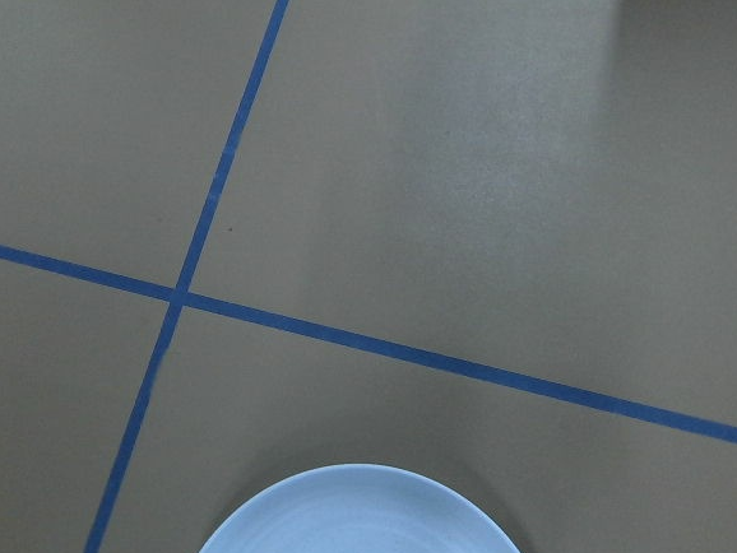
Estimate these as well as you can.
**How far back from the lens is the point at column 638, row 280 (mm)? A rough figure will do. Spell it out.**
Four hundred two millimetres.

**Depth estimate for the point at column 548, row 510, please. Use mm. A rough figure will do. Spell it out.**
Three hundred seventy-two millimetres.

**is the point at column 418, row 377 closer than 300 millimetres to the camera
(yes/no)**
No.

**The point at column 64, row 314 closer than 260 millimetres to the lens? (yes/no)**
No.

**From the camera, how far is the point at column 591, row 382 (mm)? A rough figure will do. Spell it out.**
Three hundred eighty-eight millimetres.

